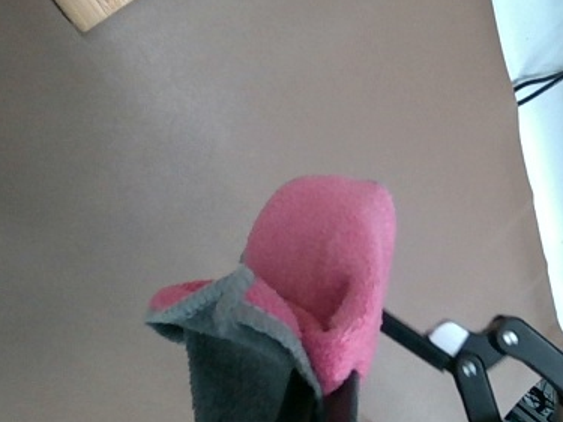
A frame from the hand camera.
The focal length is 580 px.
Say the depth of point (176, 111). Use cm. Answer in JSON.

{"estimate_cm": 45.6}

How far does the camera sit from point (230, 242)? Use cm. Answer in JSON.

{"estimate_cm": 54.3}

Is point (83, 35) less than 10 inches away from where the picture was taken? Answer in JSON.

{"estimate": false}

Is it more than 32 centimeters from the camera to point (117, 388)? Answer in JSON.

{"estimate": true}

